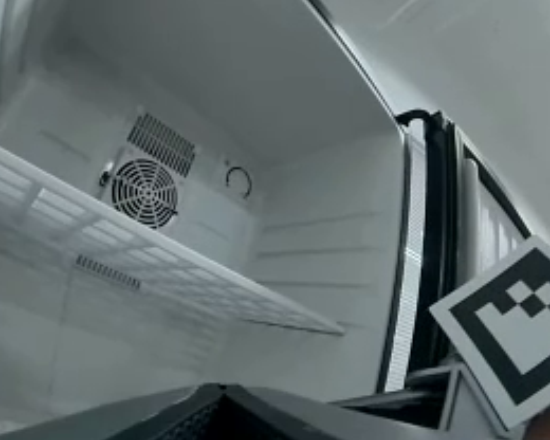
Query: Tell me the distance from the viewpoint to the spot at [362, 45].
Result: 191.4 cm
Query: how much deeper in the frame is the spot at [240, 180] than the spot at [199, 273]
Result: 25.0 cm
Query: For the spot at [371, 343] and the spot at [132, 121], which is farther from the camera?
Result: the spot at [132, 121]
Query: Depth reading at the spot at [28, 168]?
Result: 12.0 cm
